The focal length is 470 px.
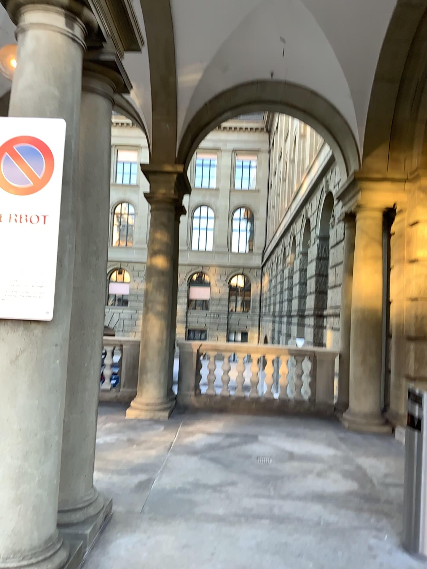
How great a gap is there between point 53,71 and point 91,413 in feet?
6.83

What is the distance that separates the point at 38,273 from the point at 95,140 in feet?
4.17

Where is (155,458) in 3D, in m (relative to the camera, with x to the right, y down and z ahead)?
(-0.56, 1.76, 4.63)

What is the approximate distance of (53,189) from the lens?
2.37 m

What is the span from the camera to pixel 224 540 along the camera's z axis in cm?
291

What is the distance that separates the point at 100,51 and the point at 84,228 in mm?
1112

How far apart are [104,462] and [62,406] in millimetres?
2075

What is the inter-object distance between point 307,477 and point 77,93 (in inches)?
142

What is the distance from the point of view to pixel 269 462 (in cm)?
466

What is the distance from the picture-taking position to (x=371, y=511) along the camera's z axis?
3539 millimetres

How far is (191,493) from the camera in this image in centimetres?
374

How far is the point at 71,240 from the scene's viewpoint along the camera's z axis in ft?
9.61

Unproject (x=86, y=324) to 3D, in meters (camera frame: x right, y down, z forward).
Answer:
(-0.81, 0.30, 3.06)

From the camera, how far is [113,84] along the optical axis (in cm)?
328

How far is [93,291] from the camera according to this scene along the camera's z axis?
10.1 ft

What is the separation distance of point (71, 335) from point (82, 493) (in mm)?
1054

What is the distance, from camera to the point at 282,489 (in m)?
3.93

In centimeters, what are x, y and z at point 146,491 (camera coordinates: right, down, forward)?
(-52, 168, 373)
